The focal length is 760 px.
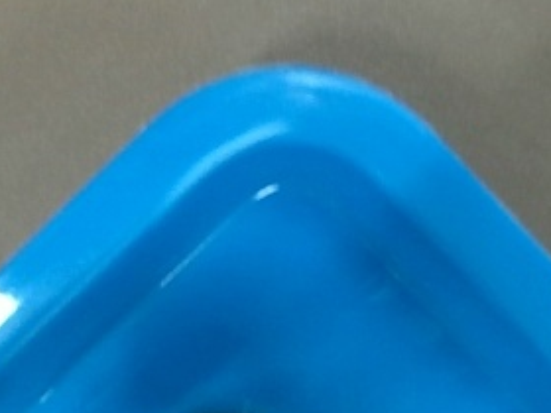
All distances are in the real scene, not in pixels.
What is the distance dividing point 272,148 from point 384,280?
4.6 cm

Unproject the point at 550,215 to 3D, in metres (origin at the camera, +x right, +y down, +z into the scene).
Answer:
(0.063, 0.002, 0.174)

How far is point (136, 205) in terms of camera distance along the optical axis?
141mm

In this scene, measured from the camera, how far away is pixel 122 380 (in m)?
0.176

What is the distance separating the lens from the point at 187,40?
172mm

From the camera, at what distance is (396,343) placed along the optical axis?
0.174 meters

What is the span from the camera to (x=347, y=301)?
0.568 ft

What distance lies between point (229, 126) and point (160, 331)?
5.8cm

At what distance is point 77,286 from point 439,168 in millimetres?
71

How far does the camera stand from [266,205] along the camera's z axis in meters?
0.170

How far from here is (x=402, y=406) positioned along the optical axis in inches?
6.93

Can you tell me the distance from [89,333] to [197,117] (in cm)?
5.9

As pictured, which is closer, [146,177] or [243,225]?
[146,177]

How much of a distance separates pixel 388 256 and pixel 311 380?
0.034 meters

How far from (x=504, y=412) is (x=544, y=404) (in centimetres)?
1.2

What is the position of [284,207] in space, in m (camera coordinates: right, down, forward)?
(0.002, 0.000, 0.171)

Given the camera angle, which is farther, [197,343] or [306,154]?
[197,343]

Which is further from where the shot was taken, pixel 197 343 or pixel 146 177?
pixel 197 343

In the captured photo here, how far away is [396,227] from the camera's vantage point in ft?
0.503

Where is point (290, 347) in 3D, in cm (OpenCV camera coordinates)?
(0.3, 3.2, 17.5)

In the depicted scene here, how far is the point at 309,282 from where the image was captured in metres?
0.173
